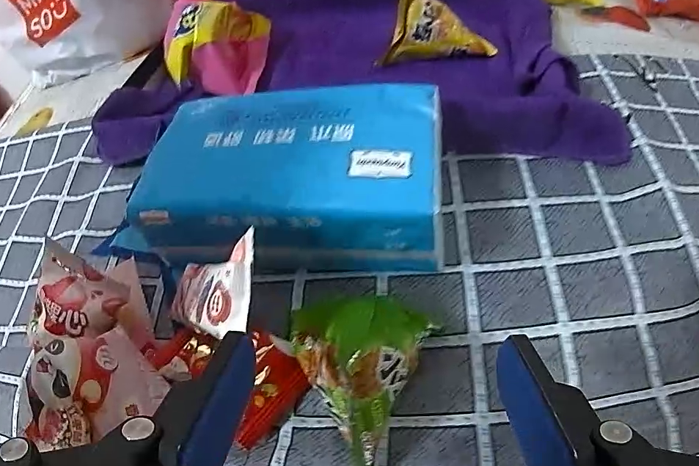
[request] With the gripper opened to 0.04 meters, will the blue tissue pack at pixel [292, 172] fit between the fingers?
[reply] nope
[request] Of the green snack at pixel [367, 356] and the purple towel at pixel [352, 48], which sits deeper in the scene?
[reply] the purple towel
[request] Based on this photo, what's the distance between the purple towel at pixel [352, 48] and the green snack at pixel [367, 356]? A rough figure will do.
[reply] 0.28 meters
